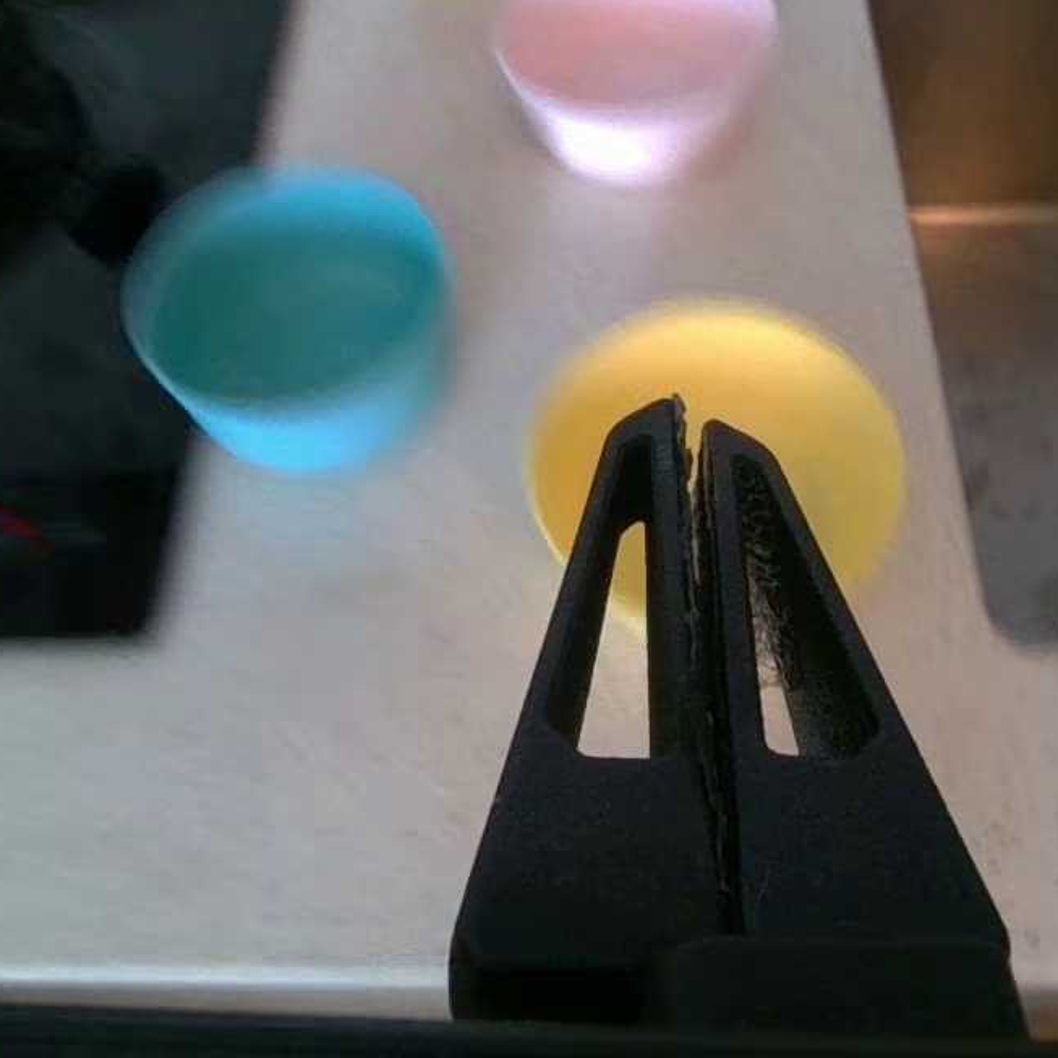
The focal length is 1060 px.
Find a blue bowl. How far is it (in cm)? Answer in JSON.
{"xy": [289, 290], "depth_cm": 43.9}
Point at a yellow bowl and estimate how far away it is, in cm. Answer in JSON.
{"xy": [757, 371], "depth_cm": 38.2}
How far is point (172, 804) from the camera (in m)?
0.345
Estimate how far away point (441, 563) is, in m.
0.380
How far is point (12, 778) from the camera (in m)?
0.353
